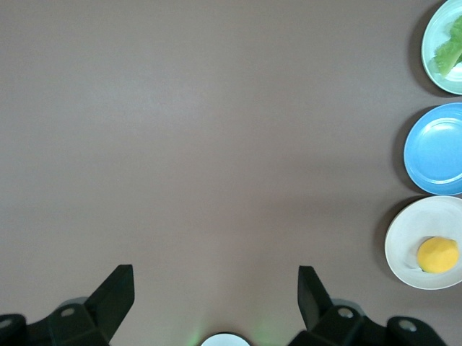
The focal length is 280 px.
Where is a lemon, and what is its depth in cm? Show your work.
Location: (437, 254)
Edges: (438, 236), (438, 273)
Size in pixels = 273 - 236 = 37 px
Real size ≈ 8.0 cm
Depth = focal length × real size / size in pixels = 280 × 8.0 / 37 = 60.5 cm
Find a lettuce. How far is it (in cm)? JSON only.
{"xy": [449, 50], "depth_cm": 56.0}
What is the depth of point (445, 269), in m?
0.612
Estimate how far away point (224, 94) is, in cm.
60.4
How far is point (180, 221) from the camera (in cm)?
66.2
